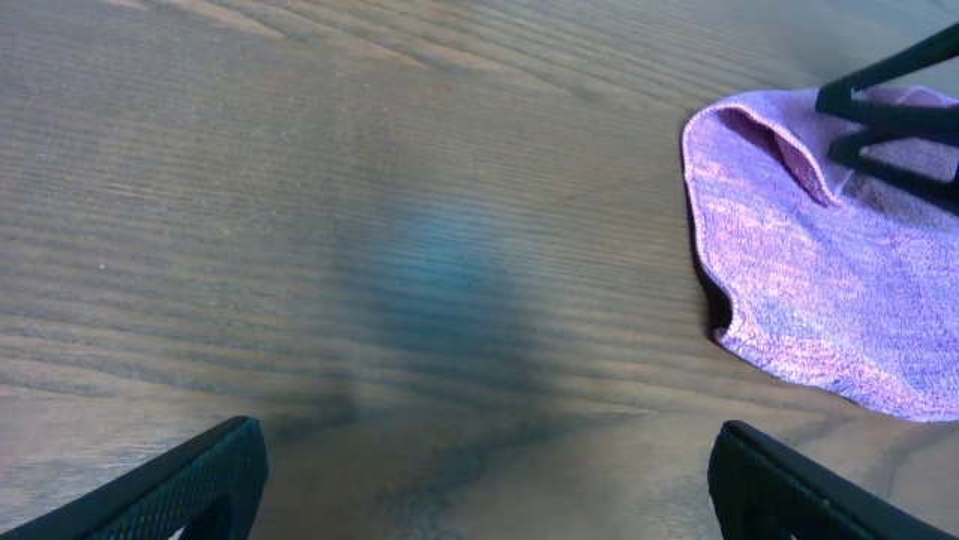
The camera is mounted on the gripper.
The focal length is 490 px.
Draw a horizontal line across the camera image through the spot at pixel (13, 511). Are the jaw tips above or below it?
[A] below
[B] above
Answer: B
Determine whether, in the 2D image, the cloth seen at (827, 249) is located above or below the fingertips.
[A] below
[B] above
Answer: B
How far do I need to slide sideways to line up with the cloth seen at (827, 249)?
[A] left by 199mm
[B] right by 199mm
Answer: B
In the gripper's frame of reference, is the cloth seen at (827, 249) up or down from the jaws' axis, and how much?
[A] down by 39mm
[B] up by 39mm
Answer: A
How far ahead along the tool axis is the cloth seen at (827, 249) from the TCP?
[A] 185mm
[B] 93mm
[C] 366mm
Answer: A
